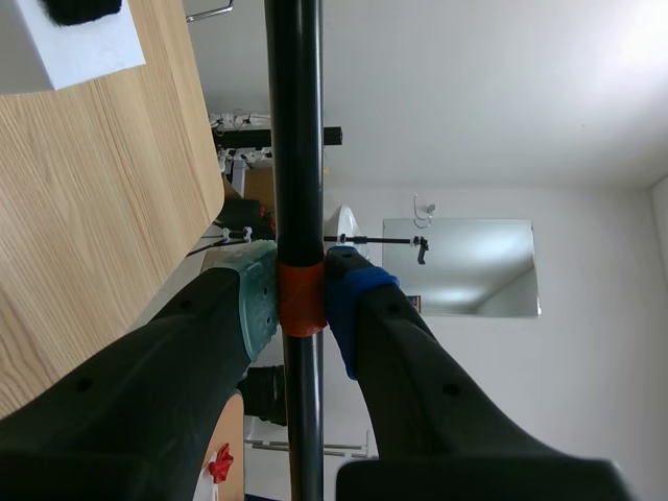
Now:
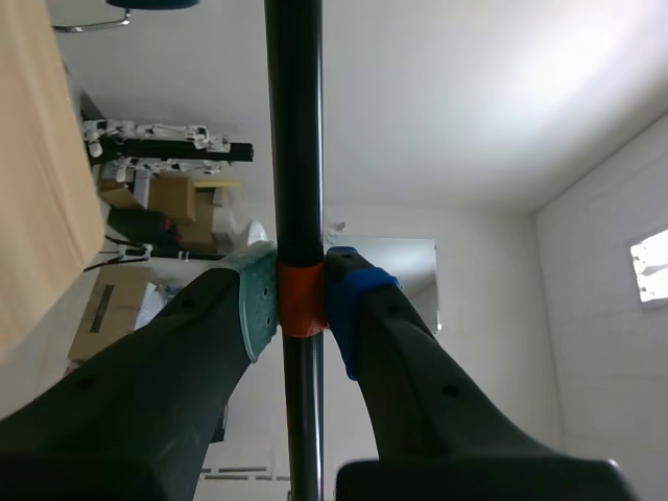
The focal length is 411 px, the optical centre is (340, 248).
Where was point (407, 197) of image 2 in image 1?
[500, 176]
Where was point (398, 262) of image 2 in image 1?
[491, 245]
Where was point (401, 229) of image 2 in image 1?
[494, 210]
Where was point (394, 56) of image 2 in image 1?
[487, 21]
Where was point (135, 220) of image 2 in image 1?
[233, 209]
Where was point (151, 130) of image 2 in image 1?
[248, 120]
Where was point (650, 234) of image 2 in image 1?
out of view
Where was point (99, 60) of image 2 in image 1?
[202, 57]
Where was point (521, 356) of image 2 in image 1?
[636, 346]
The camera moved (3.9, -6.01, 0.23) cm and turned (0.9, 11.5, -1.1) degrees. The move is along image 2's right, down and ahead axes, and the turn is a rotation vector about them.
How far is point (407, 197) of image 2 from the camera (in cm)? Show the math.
Match in image 1: (500, 176)
Lens distortion: small
With the camera's turn undone = (500, 176) rotated by (-0.9, -11.5, 1.1) degrees = (412, 189)
Disparity in y = 189 - 197 = -8 px, too small to triangulate
Estimated depth ≈ 270.3 cm
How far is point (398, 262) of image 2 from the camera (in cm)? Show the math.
Match in image 1: (491, 245)
Lens distortion: small
With the camera's turn undone = (491, 245) rotated by (-0.9, -11.5, 1.1) degrees = (403, 253)
Disparity in y = 253 - 262 = -9 px, too small to triangulate
Estimated depth ≈ 277.6 cm
